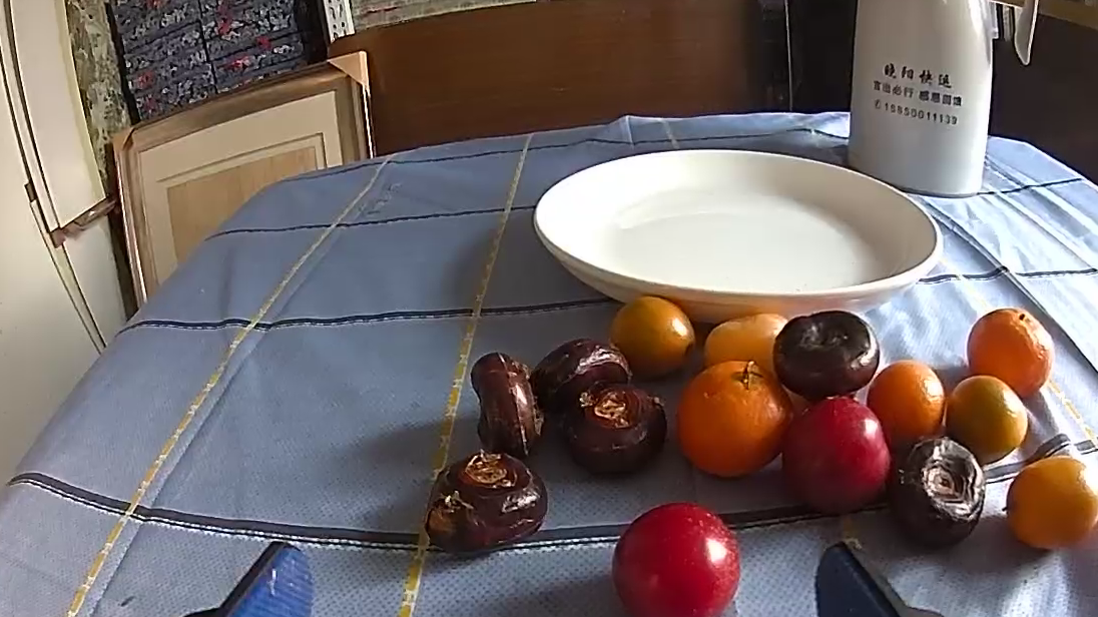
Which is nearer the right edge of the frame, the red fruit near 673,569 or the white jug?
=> The white jug.
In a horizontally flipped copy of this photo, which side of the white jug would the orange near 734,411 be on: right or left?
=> Right.
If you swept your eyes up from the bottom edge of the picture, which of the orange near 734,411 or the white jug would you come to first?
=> The orange.
